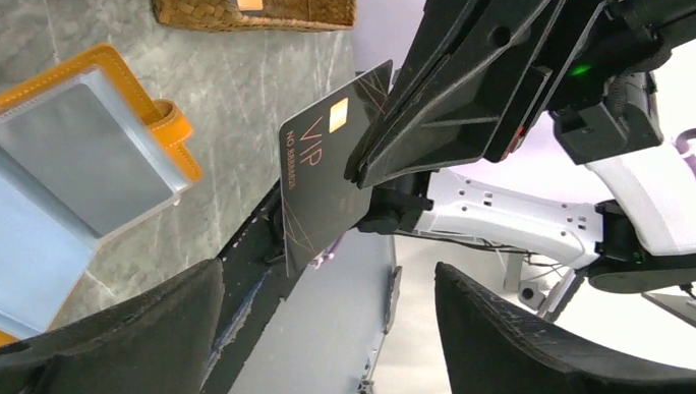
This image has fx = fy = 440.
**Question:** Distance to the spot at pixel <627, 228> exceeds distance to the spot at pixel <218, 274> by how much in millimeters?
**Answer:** 302

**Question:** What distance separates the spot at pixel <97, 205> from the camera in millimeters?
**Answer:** 250

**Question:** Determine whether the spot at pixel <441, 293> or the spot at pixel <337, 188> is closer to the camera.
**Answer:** spot at pixel <441, 293>

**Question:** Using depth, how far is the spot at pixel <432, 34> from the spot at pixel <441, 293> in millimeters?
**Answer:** 112

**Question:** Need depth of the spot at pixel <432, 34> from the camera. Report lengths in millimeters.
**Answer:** 189

